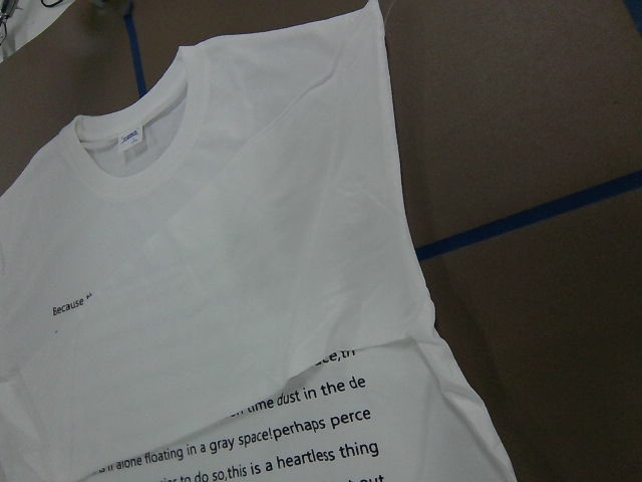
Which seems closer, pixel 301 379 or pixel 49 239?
pixel 301 379

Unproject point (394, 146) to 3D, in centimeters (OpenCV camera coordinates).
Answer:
(5.3, -6.9, 34.2)

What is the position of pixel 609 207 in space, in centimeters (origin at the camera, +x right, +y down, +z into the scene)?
(18.0, -2.0, 29.0)

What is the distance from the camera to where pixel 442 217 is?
0.331m

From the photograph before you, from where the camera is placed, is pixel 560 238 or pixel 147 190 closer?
pixel 560 238

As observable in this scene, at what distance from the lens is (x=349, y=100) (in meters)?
0.367

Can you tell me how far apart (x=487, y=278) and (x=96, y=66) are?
0.458 meters

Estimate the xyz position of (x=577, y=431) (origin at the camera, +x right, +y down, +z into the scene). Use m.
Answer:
(0.155, 0.116, 0.281)

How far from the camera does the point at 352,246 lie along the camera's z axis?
0.346m

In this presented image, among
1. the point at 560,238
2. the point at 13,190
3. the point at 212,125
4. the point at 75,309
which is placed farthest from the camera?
the point at 13,190

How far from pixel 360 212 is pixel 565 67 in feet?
0.554

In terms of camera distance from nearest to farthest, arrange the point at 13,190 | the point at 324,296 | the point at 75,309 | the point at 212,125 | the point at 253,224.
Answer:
the point at 324,296, the point at 253,224, the point at 212,125, the point at 75,309, the point at 13,190

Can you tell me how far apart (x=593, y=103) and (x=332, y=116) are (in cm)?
18.3

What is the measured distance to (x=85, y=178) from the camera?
48.7cm

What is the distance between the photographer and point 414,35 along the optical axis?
0.359 metres

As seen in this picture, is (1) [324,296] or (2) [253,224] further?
(2) [253,224]

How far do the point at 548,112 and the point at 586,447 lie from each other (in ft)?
0.699

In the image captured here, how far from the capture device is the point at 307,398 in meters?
0.348

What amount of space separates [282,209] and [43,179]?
311 millimetres

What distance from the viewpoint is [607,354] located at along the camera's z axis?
0.280 m

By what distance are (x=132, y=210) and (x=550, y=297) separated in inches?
14.64

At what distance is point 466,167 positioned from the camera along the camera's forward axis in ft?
1.079

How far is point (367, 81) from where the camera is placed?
0.359m
